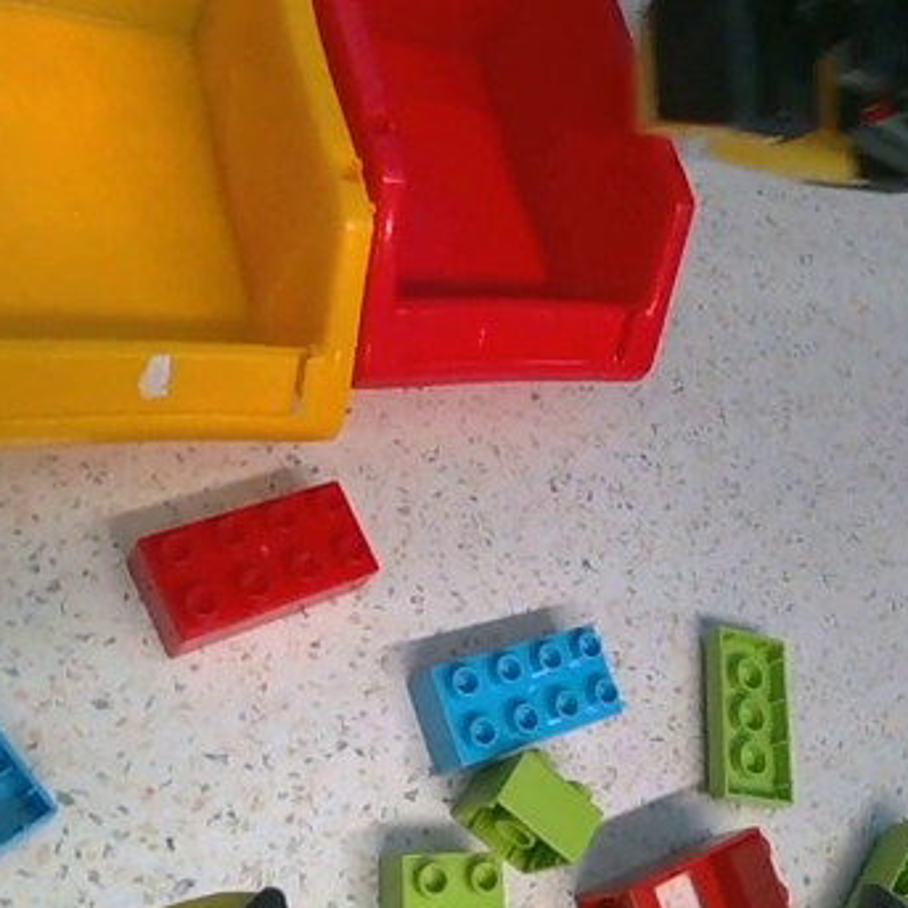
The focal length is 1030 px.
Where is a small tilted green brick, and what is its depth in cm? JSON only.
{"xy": [528, 808], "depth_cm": 30.0}
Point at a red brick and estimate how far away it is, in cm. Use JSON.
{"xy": [252, 565], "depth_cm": 29.3}
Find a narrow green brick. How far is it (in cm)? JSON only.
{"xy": [750, 713], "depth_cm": 38.7}
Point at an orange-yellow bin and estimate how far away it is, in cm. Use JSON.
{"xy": [115, 387], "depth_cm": 27.1}
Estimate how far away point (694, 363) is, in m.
0.447
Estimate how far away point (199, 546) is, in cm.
28.7
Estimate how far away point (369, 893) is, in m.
0.300
